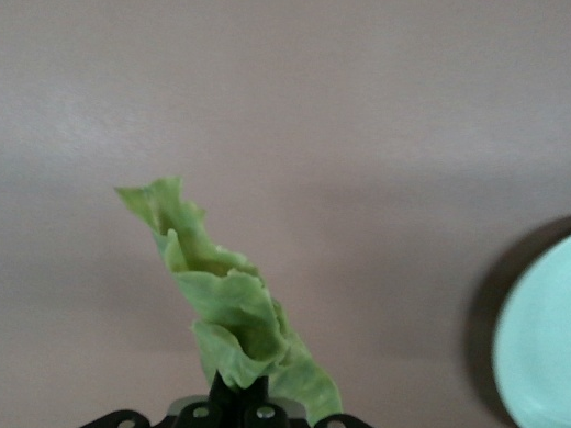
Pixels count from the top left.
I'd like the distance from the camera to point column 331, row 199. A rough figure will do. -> roughly 33 cm
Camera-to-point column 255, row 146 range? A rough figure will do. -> roughly 32 cm
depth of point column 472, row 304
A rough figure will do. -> roughly 34 cm
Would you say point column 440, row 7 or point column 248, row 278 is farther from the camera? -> point column 440, row 7
